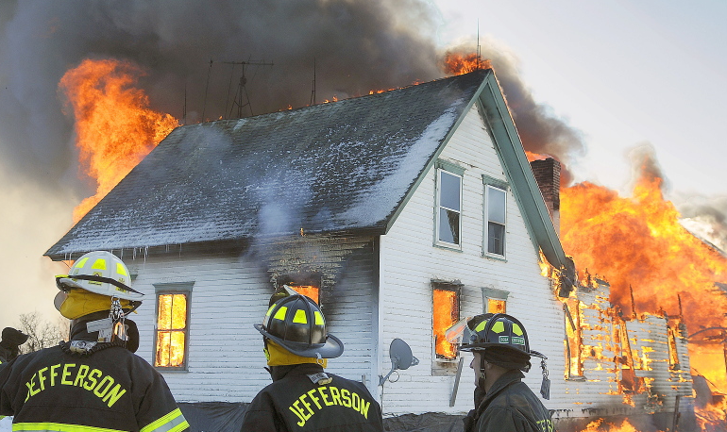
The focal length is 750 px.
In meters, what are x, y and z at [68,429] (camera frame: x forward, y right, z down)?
(3.41, -1.33, 0.97)

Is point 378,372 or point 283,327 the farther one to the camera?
point 378,372

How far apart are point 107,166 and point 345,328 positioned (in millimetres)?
12660

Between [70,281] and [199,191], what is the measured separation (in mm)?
14104

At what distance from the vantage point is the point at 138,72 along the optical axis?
1098 inches

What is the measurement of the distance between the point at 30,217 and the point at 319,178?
22.8 meters

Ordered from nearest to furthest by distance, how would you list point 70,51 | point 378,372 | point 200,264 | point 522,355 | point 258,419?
point 258,419, point 522,355, point 378,372, point 200,264, point 70,51

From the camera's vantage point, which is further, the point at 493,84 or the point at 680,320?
the point at 680,320

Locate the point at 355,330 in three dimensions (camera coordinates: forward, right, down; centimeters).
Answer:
(1390, -15, 212)

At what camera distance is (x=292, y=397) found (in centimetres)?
316

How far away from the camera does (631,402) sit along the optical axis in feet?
65.0

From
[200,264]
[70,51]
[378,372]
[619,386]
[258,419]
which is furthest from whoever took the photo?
[70,51]

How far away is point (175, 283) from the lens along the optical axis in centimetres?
1633

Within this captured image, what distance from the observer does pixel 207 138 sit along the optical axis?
20.3 meters

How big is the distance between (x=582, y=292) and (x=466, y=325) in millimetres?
14886

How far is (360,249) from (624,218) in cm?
1007

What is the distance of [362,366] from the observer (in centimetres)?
1370

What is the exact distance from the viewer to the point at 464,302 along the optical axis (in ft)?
51.2

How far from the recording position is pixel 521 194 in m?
17.8

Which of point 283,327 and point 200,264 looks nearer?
point 283,327

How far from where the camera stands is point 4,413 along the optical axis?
366cm

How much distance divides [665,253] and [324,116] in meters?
10.7

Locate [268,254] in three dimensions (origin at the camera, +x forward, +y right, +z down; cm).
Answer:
(1530, -193, 78)
